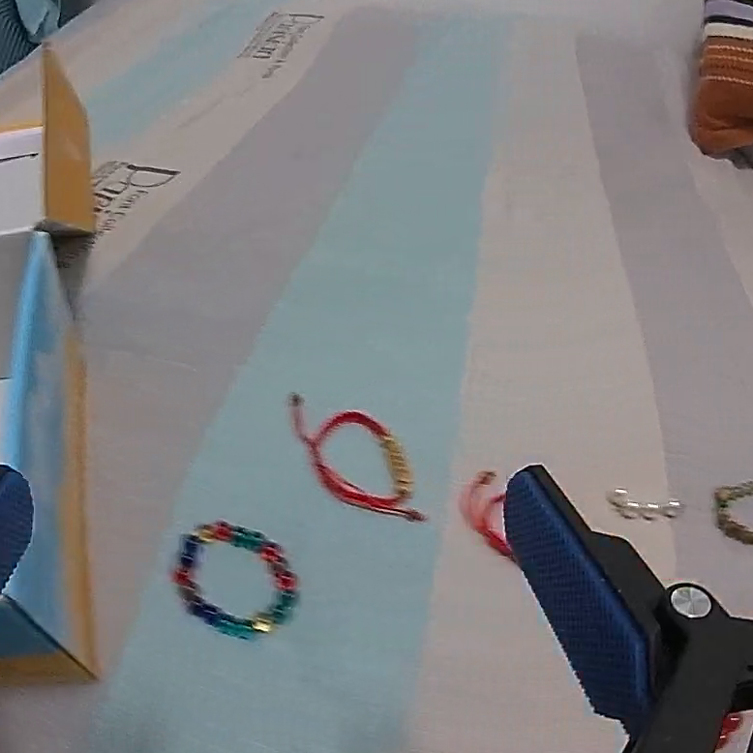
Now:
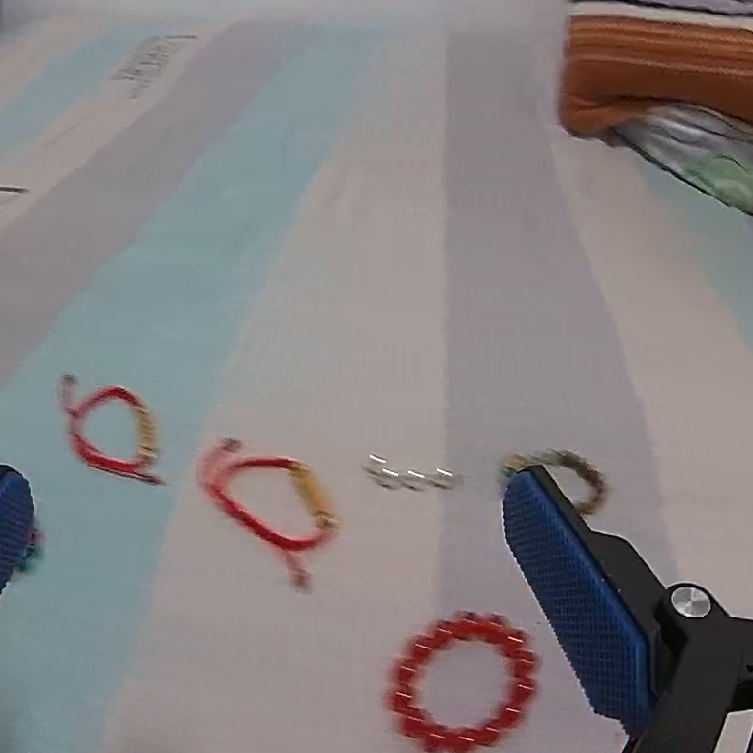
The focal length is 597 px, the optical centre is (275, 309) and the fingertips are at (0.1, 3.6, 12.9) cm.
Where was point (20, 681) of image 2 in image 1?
[298, 737]
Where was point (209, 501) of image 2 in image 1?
[478, 539]
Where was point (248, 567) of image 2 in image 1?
[521, 604]
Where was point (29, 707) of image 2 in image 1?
out of view
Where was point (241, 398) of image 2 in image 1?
[483, 426]
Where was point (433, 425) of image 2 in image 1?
[655, 455]
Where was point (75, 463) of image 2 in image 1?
[325, 497]
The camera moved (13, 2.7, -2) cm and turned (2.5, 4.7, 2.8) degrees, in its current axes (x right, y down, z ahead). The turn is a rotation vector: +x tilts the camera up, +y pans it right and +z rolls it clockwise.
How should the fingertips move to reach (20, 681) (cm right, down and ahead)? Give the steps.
In image 1: (298, 737)
Lens distortion: too large to triangulate
Estimated depth: about 23.8 cm
Right of the camera: about -12.9 cm
Down from the camera: about 18.8 cm
Offset = (right, down, depth) - fingertips = (-12.9, 18.8, 23.8) - (0.1, 3.6, 12.9) = (-13.0, 15.2, 10.9) cm
Between the fingers? no
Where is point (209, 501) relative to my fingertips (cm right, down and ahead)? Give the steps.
In image 1: (478, 539)
Lens distortion: too large to triangulate
Estimated depth: about 32.4 cm
Right of the camera: about -3.7 cm
Down from the camera: about 10.9 cm
Offset = (right, down, depth) - fingertips = (-3.7, 10.9, 32.4) - (0.1, 3.6, 12.9) = (-3.8, 7.3, 19.5) cm
Between the fingers? no
